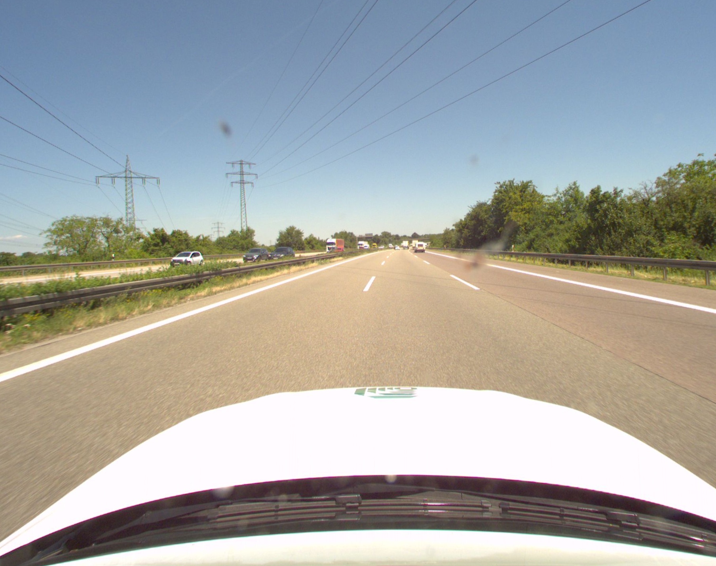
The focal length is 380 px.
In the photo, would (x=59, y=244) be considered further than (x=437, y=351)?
Yes

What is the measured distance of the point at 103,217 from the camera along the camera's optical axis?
58913 mm

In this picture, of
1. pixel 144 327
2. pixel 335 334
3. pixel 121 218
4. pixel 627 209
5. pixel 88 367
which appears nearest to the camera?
pixel 88 367

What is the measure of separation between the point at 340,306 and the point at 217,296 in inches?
200

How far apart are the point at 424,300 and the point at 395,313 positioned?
2.10 meters

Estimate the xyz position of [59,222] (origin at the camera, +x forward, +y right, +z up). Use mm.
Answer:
(55273, -41053, 8478)

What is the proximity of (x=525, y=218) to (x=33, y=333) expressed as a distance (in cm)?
4381

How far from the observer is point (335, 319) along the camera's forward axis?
26.1 ft

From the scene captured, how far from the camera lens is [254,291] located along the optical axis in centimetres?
1381

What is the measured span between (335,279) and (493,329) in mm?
11161

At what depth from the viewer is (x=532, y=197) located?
145ft

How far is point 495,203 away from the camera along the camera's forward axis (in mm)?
56061

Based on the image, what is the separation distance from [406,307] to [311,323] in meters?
2.52

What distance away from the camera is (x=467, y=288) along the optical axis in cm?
1254

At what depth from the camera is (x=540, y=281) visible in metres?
14.2

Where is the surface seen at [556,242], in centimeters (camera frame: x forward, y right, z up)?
(3053, 1647, 327)

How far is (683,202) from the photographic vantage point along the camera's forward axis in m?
19.4

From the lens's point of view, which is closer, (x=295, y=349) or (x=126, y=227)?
(x=295, y=349)

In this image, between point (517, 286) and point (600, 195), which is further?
point (600, 195)

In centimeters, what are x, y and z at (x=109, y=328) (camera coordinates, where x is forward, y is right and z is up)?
(800, -485, -84)

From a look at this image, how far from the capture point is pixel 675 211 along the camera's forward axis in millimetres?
20131

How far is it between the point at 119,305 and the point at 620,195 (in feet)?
90.9

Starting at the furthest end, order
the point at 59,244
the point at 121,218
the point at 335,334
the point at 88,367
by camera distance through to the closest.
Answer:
the point at 121,218, the point at 59,244, the point at 335,334, the point at 88,367
